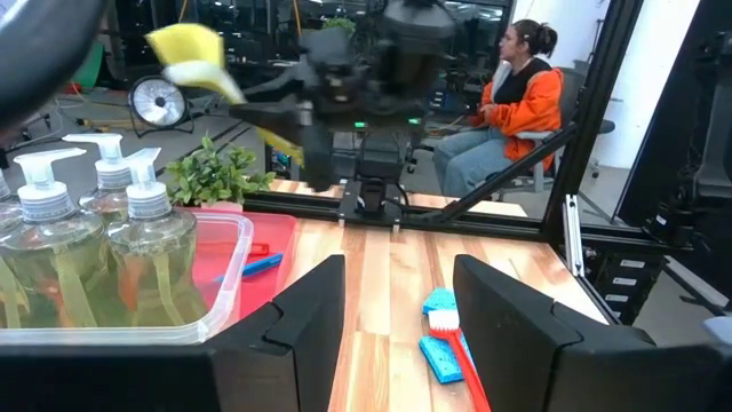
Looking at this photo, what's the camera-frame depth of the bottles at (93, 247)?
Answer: roughly 25.7 cm
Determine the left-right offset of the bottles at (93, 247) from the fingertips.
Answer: left by 20.4 cm
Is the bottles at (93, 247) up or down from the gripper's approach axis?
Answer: down
